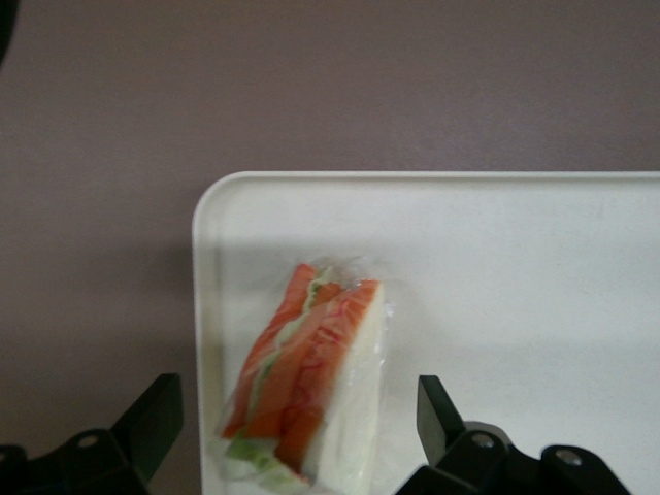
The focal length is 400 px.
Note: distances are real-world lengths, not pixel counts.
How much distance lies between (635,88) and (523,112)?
0.060 metres

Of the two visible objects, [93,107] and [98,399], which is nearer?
[93,107]

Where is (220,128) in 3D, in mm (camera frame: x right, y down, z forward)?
(-68, -76, 242)

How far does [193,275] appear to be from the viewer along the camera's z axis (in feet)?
0.831

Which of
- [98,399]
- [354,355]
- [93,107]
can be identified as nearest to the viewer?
[354,355]

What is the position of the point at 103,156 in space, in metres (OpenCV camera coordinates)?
(-0.144, -0.061, 0.250)

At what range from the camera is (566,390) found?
0.237 metres

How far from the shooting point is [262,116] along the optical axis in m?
0.239

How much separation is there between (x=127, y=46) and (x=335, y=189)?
0.507ft

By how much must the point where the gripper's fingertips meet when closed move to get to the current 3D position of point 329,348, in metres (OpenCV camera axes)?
(0.011, -0.009, 0.020)

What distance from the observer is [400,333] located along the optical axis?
0.797ft

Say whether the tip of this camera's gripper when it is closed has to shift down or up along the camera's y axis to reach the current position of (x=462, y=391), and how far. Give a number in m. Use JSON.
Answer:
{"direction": "down", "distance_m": 0.032}

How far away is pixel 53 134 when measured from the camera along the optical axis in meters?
0.252

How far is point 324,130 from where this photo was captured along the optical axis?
23.7 cm

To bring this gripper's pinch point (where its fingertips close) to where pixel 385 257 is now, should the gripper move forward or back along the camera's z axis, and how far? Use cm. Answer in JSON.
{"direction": "forward", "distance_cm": 7.6}

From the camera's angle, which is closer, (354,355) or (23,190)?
(354,355)

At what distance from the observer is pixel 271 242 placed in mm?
244

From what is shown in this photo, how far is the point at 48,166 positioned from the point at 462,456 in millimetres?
285

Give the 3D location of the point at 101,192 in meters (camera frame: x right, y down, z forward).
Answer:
(-0.147, -0.039, 0.253)

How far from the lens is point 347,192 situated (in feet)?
0.778

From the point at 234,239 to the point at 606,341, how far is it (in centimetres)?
22.9

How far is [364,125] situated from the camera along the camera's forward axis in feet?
0.769

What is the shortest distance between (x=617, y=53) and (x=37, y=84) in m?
0.342

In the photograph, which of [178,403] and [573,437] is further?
[573,437]

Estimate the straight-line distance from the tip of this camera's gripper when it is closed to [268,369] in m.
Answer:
0.020

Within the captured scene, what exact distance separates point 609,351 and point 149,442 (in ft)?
0.805

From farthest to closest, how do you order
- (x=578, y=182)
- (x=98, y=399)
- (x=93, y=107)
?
(x=98, y=399) → (x=93, y=107) → (x=578, y=182)
